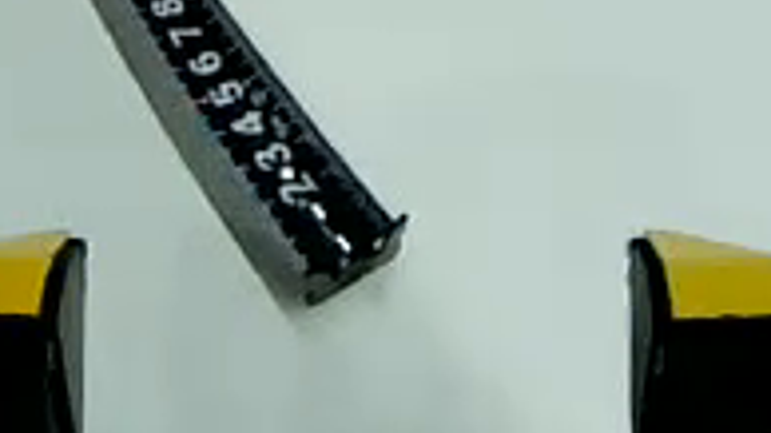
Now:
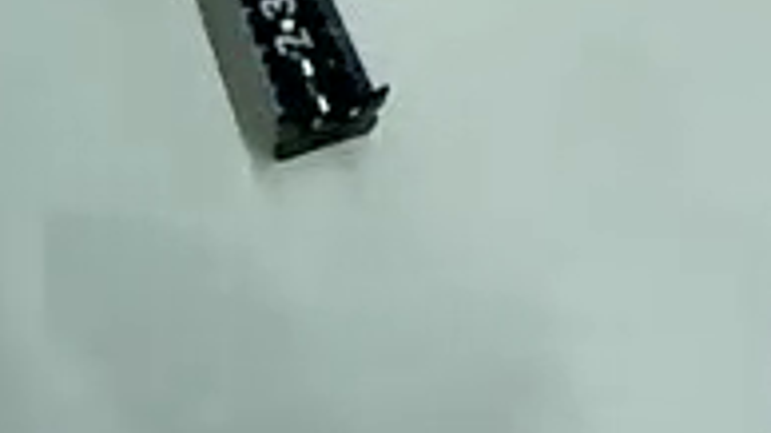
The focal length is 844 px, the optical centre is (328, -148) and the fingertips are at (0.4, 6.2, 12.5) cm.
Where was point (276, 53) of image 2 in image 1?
[283, 204]
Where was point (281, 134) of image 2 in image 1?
[310, 283]
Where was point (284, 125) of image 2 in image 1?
[311, 274]
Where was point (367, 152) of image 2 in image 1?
[394, 277]
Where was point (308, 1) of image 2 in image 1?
[302, 146]
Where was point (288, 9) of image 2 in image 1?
[283, 158]
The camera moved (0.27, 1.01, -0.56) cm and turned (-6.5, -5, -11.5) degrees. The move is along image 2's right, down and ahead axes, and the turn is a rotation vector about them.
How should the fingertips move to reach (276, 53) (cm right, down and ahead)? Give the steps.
Same point in image 1: (283, 204)
Lens distortion: too large to triangulate
Depth by eye ≈ 18.2 cm
Right of the camera = (x - centre x) × depth / focal length = (276 - 328) × 18.2 / 844 = -1.1 cm
Down from the camera = (y - centre y) × depth / focal length = (53 - (-148)) × 18.2 / 844 = 4.3 cm
Offset = (right, down, depth) - fingertips = (-1.1, 4.3, 18.2) - (0.4, 6.2, 12.5) = (-1.5, -1.9, 5.7) cm
Between the fingers? no
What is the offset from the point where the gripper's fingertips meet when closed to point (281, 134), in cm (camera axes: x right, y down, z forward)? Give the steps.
Same point in image 1: (310, 283)
Lens distortion: too large to triangulate
Depth by eye ≈ 17.4 cm
Right of the camera ≈ -1.0 cm
Down from the camera ≈ 6.1 cm
Offset = (right, down, depth) - fingertips = (-1.0, 6.1, 17.4) - (0.4, 6.2, 12.5) = (-1.4, -0.1, 4.9) cm
Between the fingers? no
